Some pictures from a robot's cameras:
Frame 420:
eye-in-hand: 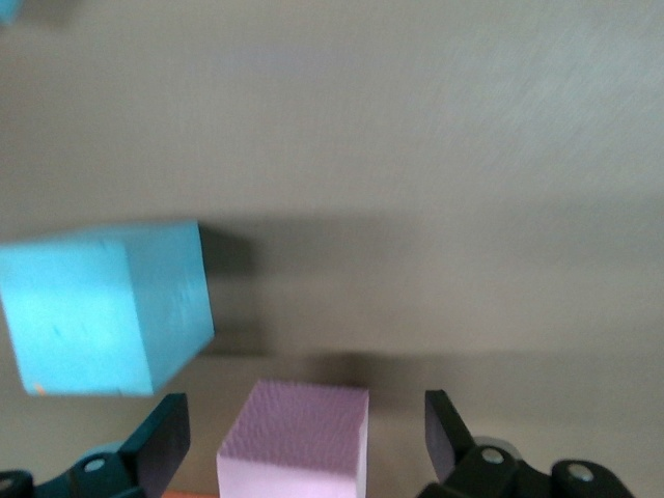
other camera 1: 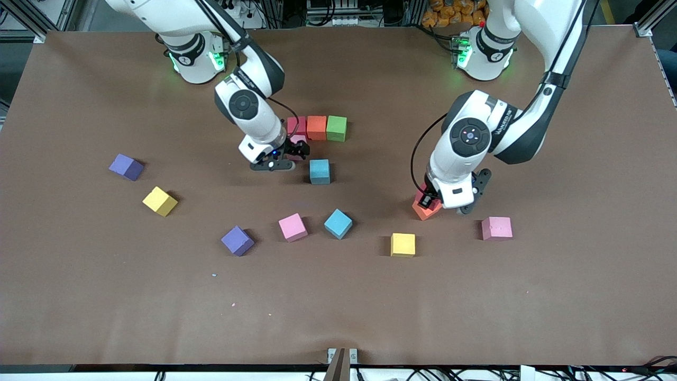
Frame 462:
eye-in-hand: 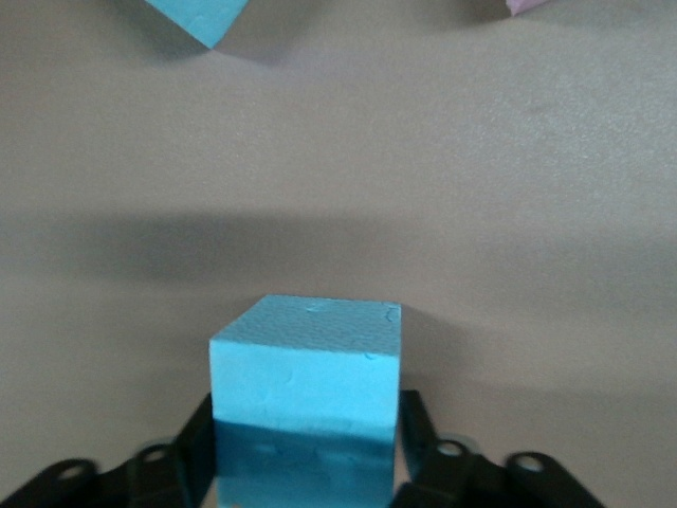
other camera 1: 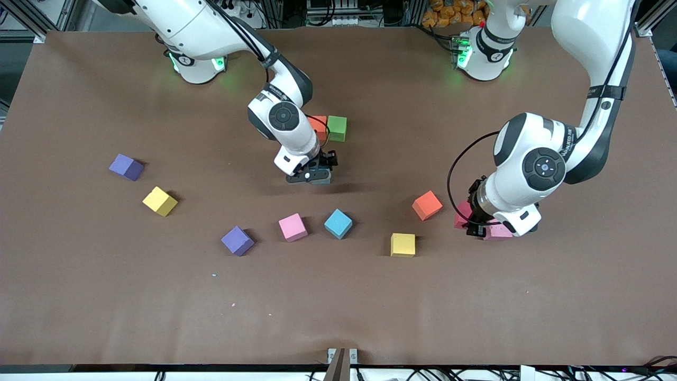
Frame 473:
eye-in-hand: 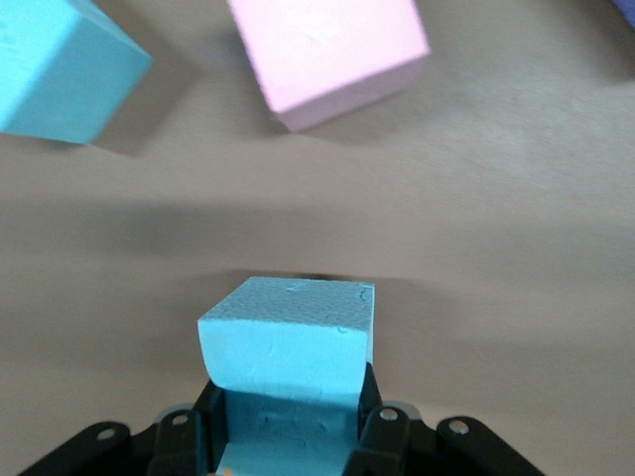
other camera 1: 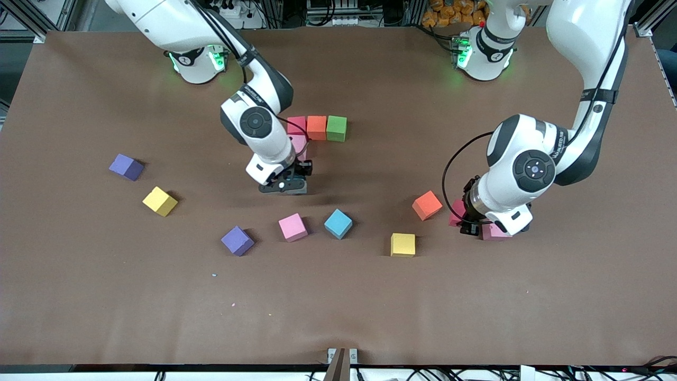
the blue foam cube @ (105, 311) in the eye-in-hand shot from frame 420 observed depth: 15 cm
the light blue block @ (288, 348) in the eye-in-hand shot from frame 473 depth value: 12 cm
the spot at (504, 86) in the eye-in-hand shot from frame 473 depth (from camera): 19 cm
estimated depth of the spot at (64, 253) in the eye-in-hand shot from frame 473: 23 cm
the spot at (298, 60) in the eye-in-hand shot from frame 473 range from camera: 14 cm
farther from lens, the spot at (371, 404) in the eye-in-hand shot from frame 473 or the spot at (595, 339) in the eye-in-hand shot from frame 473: the spot at (595, 339) in the eye-in-hand shot from frame 473
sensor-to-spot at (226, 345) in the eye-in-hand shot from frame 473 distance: 13 cm
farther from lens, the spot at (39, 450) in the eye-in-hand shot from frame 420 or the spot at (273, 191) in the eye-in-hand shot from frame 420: the spot at (39, 450) in the eye-in-hand shot from frame 420
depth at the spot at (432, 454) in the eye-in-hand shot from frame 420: 14 cm
